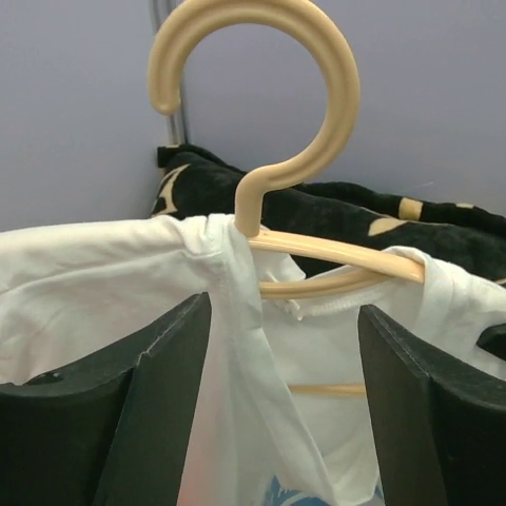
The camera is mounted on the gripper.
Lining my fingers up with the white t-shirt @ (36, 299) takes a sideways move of 0.10m to the left.
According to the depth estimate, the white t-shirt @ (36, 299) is 0.16m from the camera.
